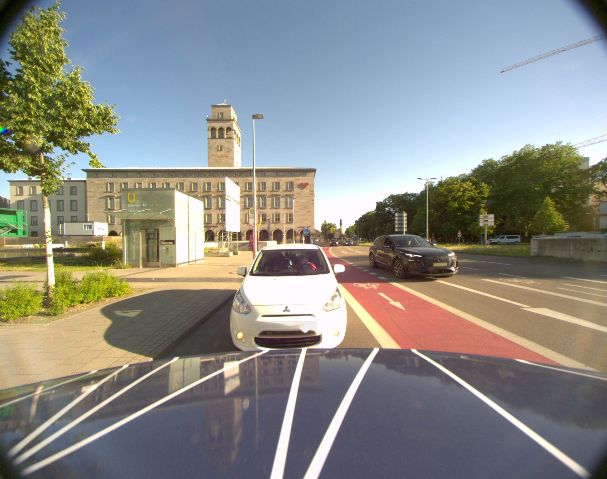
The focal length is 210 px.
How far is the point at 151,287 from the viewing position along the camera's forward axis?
7.18 m

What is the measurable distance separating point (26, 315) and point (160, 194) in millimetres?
8521

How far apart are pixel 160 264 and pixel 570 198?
263 ft

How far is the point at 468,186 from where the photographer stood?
51.4 m

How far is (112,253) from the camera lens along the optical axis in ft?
46.0

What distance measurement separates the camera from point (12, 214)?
4620cm

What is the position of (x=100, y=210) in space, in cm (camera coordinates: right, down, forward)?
(-5282, -814, 5506)

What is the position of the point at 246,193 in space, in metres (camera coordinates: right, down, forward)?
(-15.13, -12.53, 55.65)

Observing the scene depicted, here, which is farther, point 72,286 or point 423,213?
point 423,213

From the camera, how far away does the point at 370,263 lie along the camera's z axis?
35.8 ft

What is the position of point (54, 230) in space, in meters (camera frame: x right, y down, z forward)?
(-68.38, -3.03, 58.31)

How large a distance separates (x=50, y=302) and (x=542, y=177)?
82087 mm

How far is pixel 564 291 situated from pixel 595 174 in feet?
249

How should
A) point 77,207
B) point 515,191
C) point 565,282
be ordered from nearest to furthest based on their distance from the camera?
1. point 565,282
2. point 515,191
3. point 77,207

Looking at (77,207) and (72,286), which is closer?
(72,286)

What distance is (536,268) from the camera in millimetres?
9828

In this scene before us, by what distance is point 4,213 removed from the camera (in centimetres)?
4492

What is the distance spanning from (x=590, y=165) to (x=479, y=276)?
80.8m

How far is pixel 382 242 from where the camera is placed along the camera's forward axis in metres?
10.1

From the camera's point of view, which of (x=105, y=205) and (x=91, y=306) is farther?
(x=105, y=205)

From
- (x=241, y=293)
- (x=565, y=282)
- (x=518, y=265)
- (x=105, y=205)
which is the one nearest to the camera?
(x=241, y=293)

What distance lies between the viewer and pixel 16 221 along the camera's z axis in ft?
147

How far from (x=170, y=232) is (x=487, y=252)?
68.5 feet
